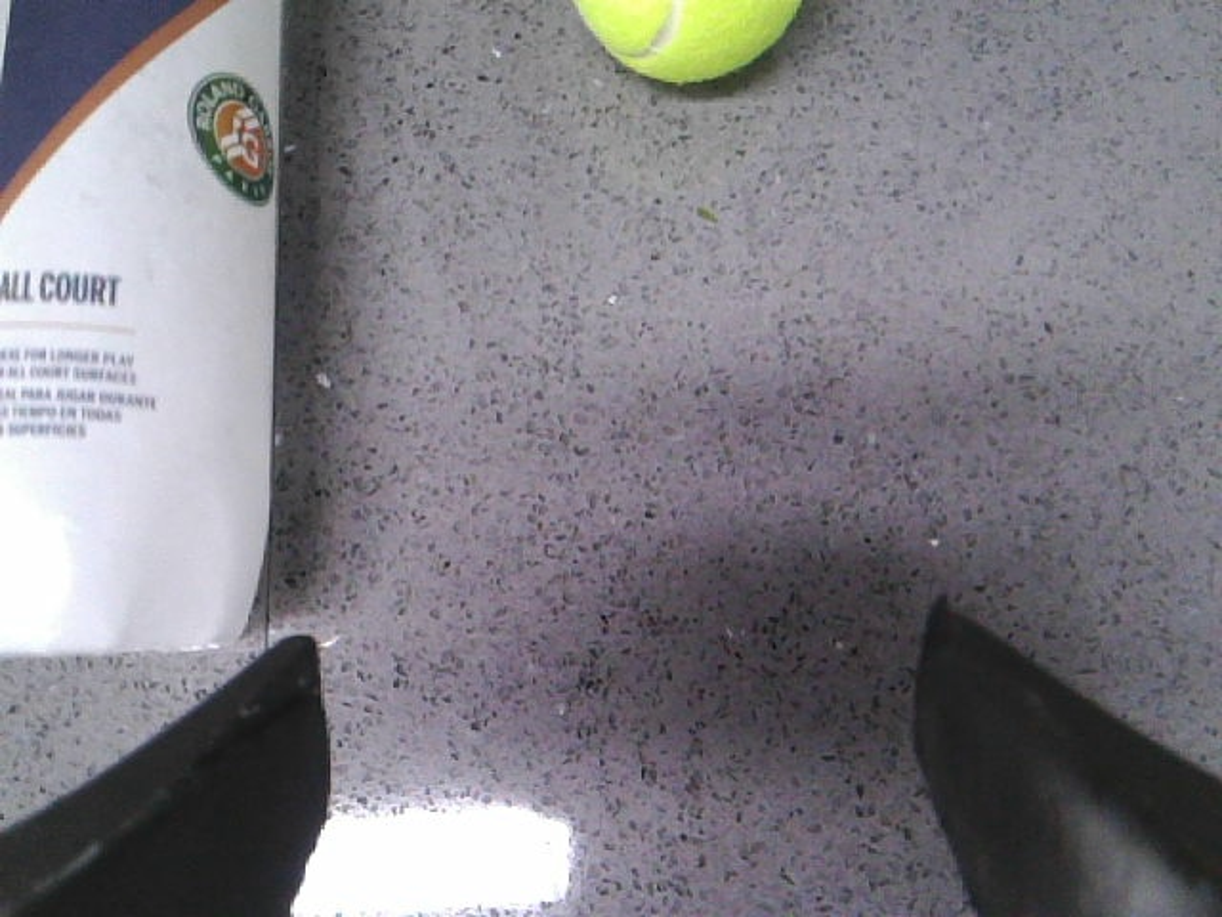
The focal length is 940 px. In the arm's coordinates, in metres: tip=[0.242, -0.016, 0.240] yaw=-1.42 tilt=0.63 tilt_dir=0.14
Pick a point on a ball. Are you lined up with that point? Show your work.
Ball: at (673, 39)
Where the gripper would land if lowered straight down: (625, 698)
Offset right in the picture ≈ 0.016 m
Offset up in the picture ≈ 0.163 m
Picture right, in the arm's axes = (cos(yaw), sin(yaw)) = (cos(-1.42), sin(-1.42)) = (0.150, -0.989)
Picture up, in the arm's axes = (-sin(yaw), cos(yaw)) = (0.989, 0.150)
Move = offset right × picture right + offset up × picture up = 0.016 × (0.150, -0.989) + 0.163 × (0.989, 0.150) = (0.164, 0.009) m
Target = tip + move = (0.242, -0.016) + (0.164, 0.009) = (0.406, -0.007) m
Length of the move = √(0.164² + 0.009²) = 0.164 m
Lined up (within 0.02 m)? 0.164 ≥ 0.02, so no
